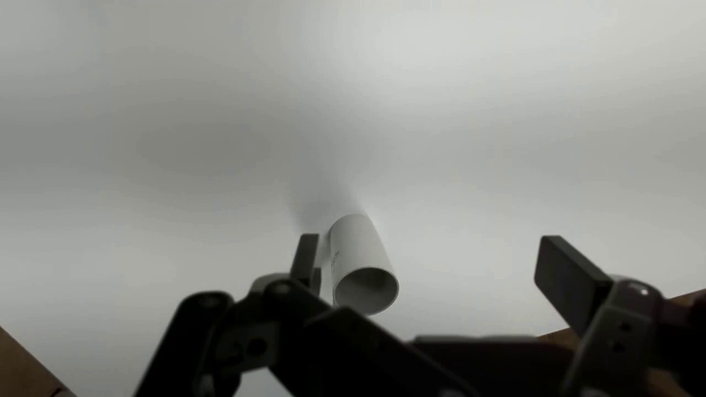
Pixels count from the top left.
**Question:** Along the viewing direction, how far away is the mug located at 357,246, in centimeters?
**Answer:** It's about 51.2 centimeters away.

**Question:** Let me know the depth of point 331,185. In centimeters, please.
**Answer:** Looks like 55.8 centimeters.

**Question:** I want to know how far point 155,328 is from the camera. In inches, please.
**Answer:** 25.6 inches.

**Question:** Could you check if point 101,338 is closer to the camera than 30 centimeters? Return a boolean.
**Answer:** False

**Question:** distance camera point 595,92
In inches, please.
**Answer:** About 21.4 inches from the camera.

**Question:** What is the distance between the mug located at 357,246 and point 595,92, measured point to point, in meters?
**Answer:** They're about 0.379 meters apart.

